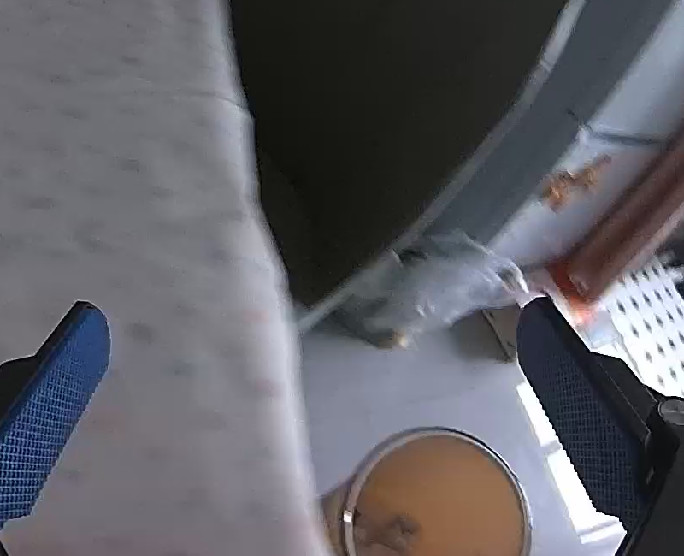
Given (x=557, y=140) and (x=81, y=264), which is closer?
(x=81, y=264)

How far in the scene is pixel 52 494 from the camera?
14.3cm

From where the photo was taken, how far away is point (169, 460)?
0.17 metres

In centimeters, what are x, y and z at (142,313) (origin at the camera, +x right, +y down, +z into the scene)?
(-7.6, 1.6, 19.4)

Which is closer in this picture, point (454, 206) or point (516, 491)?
point (516, 491)

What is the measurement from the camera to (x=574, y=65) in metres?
0.86

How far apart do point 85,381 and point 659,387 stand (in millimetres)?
1755

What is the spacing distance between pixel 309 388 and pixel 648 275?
1.47 meters

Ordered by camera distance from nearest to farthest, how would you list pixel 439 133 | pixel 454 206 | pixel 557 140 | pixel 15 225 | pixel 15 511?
1. pixel 15 511
2. pixel 15 225
3. pixel 439 133
4. pixel 557 140
5. pixel 454 206

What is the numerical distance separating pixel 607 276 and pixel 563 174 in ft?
1.65

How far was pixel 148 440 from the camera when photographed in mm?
169

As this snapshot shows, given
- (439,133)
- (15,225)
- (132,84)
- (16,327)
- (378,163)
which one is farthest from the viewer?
(378,163)

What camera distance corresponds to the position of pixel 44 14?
0.858 feet

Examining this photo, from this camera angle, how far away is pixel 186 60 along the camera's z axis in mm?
293

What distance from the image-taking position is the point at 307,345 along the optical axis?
3.548 feet

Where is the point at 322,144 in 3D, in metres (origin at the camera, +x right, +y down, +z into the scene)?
(-0.024, -0.169, 0.653)

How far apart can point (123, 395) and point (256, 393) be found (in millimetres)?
51

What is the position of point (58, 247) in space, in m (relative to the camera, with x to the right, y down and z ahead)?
(-0.114, -0.008, 0.192)

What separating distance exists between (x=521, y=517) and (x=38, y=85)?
640 mm

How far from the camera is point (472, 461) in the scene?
0.61 meters

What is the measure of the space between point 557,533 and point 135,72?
3.994 feet

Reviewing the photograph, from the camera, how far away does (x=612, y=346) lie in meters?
1.47

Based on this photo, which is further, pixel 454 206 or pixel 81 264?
pixel 454 206
